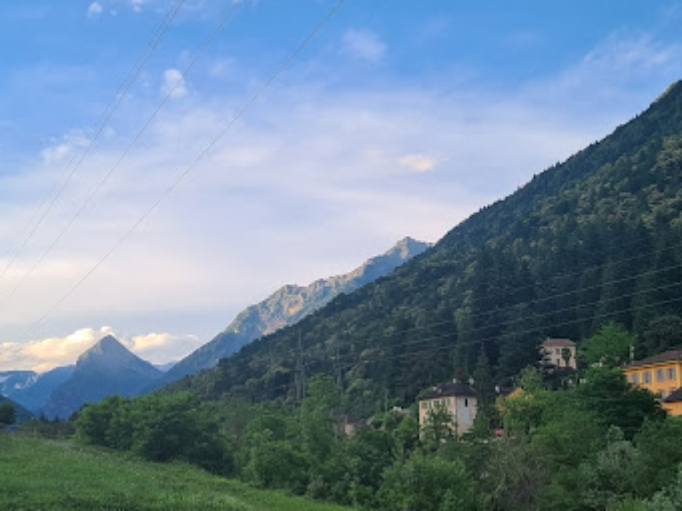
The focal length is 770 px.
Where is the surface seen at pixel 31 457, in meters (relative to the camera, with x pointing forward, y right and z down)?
(46.98, -19.39, 12.68)

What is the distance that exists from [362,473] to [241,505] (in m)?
22.0

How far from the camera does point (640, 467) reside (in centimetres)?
4427

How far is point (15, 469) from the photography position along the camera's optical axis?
4123 cm

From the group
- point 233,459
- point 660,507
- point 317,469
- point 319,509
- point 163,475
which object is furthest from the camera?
point 233,459

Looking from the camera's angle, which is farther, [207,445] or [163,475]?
[207,445]

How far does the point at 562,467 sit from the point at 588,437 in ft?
20.2

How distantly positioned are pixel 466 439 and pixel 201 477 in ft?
65.1

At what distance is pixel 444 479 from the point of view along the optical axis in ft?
156

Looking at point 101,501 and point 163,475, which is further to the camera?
point 163,475

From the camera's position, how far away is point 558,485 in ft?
148

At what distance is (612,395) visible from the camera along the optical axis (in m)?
61.6

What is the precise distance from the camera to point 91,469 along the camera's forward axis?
45230 millimetres

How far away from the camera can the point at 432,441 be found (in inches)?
2522

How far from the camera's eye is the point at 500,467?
48.5 m

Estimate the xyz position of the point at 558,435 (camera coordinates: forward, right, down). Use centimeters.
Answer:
(5226, 1476, 1231)

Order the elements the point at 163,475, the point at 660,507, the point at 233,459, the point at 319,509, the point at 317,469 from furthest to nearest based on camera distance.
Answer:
the point at 233,459 > the point at 317,469 > the point at 163,475 > the point at 319,509 > the point at 660,507

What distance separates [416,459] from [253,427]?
3137 cm

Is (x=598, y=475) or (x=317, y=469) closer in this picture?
(x=598, y=475)

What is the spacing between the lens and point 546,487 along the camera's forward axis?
46.3m

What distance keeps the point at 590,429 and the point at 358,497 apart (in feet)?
55.6

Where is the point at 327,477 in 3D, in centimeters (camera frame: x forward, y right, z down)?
(5797, -103, 1700)

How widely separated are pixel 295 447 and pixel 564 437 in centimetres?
2145
